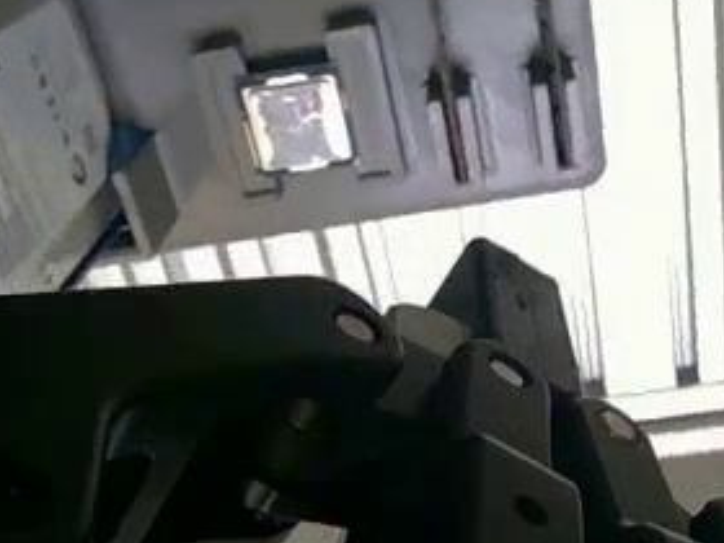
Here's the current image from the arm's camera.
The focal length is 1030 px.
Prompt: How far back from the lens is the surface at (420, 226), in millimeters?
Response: Around 393 millimeters.

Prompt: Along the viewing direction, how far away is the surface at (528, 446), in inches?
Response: 4.1 inches from the camera.

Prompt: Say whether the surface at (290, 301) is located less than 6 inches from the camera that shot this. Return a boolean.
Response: True

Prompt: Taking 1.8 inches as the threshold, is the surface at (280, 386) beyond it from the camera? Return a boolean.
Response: True

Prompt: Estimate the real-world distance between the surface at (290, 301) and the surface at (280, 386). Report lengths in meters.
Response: Roughly 0.012 meters in a straight line.

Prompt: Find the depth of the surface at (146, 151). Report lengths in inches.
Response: Approximately 14.4 inches.

